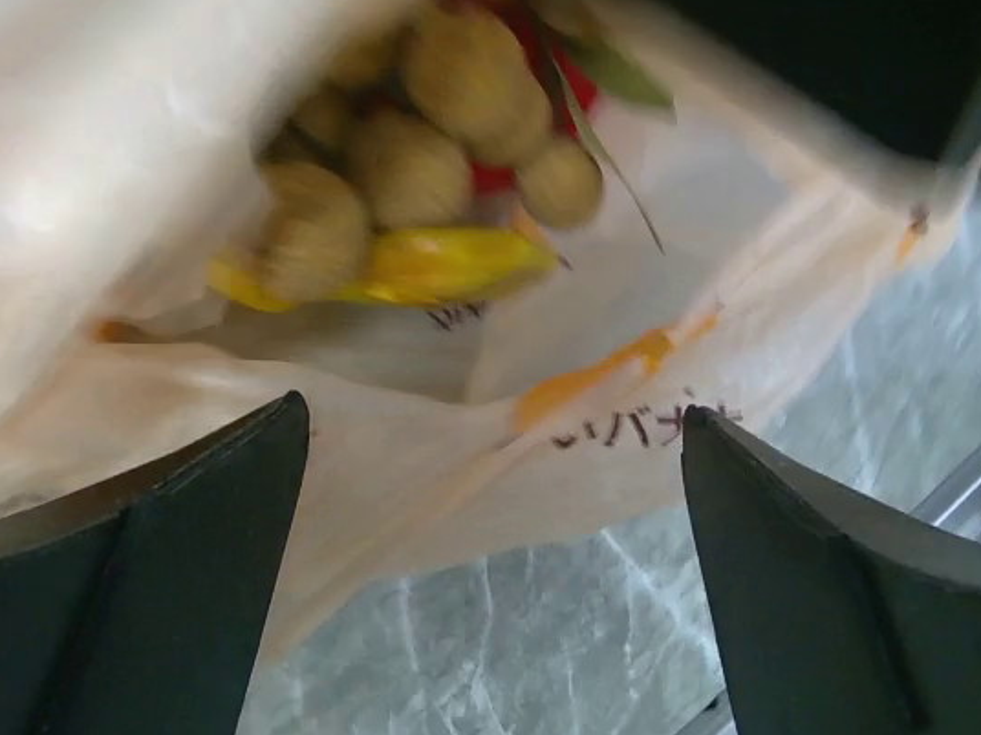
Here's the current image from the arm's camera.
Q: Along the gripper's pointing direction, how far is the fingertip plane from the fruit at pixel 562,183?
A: 5.0 cm.
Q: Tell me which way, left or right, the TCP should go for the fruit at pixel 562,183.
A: Right.
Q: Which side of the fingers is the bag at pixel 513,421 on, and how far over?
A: 0.4 cm to the right.
